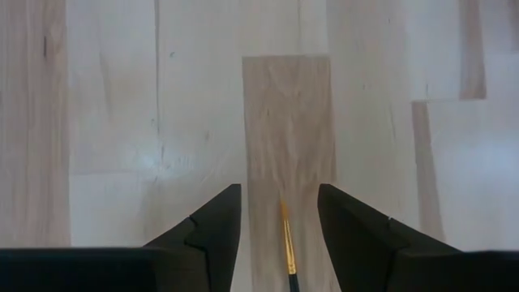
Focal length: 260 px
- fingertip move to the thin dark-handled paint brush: right: 0 cm / down: 4 cm / forward: 1 cm
